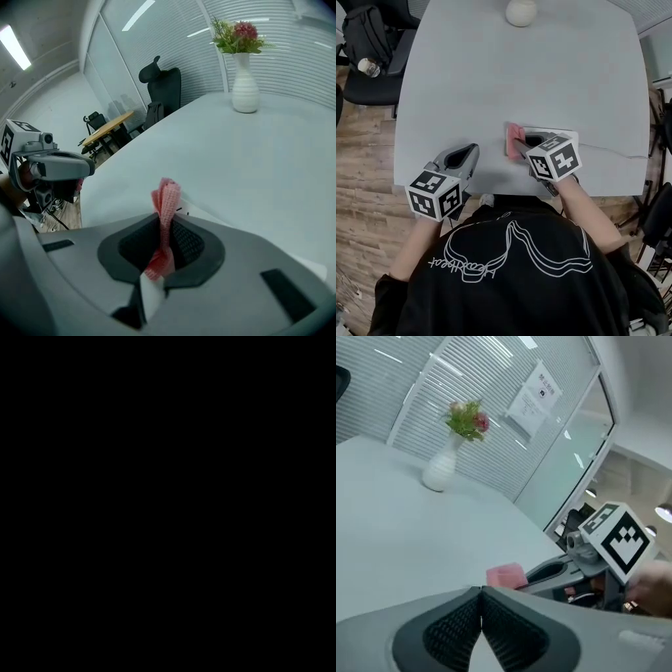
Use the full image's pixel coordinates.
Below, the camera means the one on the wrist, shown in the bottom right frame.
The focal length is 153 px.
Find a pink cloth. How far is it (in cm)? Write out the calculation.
Pixel: (507, 577)
Edge pixels: (486, 575), (525, 575)
Span in pixels = 525 - 486 = 39 px
Actual span ≈ 5.4 cm
Distance = focal length · actual span / span in pixels = 153 · 5.4 / 39 = 21.2 cm
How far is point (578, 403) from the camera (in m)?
1.156
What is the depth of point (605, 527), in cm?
14.3
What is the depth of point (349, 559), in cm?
15.2
